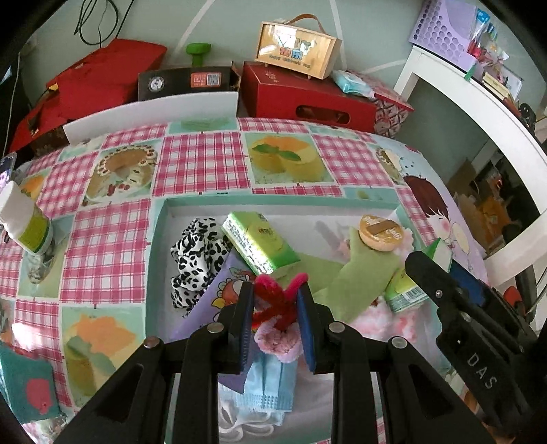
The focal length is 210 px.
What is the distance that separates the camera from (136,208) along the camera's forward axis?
0.682 feet

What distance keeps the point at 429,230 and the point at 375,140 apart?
9.21 inches

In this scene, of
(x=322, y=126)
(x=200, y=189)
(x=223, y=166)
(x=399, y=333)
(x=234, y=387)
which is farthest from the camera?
(x=322, y=126)

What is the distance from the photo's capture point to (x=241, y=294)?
0.339 feet

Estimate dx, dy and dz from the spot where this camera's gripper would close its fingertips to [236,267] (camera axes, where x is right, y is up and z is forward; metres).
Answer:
(-0.028, 0.009, 0.031)

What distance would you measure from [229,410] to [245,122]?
0.39 meters

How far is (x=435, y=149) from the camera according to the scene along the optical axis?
2.934 ft

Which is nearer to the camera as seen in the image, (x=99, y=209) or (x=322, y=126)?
(x=99, y=209)

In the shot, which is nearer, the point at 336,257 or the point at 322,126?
the point at 336,257

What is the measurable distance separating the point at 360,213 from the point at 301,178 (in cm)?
9.2

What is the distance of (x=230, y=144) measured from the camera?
0.29 metres

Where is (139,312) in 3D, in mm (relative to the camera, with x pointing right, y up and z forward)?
(-122, -71, 155)

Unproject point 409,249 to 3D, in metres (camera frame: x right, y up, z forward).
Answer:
(0.153, -0.017, 0.200)

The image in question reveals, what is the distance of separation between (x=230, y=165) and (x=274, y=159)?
0.06m

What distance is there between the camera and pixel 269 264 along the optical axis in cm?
15.6

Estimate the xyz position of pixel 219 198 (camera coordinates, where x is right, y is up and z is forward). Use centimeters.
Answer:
(-5.3, 3.6, 20.0)

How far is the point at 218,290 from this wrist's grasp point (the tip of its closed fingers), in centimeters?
3.8

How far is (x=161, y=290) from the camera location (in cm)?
16.4

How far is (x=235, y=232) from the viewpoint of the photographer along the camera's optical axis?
0.17m

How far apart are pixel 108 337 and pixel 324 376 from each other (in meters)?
0.20

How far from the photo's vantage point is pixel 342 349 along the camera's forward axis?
63mm

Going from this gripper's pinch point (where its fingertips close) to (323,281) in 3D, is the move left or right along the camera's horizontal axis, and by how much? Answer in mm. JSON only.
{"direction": "right", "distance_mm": 50}

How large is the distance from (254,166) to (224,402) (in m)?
0.27

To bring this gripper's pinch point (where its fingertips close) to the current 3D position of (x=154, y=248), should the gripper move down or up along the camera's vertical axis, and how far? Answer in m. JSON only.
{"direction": "up", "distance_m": 0.023}

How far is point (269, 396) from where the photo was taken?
0.380 feet

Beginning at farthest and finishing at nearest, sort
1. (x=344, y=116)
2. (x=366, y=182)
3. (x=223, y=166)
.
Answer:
(x=344, y=116) → (x=366, y=182) → (x=223, y=166)

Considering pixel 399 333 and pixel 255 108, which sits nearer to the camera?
pixel 399 333
